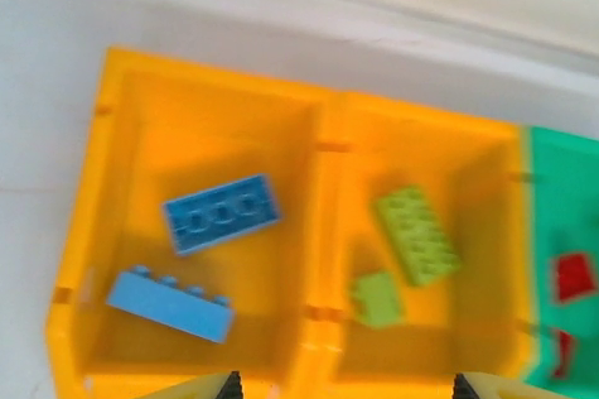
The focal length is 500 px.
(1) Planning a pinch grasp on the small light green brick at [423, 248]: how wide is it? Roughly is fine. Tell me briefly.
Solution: About 3 cm, judging by the image.
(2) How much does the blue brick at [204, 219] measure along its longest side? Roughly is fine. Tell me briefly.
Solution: 6 cm or so.
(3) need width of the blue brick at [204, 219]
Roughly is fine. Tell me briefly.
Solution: About 3 cm.
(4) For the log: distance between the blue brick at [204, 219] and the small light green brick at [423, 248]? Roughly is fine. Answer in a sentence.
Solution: I'd say 14 cm.
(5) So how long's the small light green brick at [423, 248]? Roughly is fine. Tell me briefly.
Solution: 6 cm or so.
